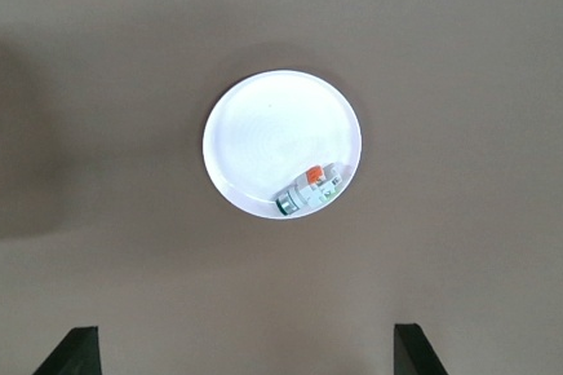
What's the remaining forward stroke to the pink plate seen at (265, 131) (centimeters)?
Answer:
43.5 cm
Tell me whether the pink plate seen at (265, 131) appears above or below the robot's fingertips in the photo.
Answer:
above
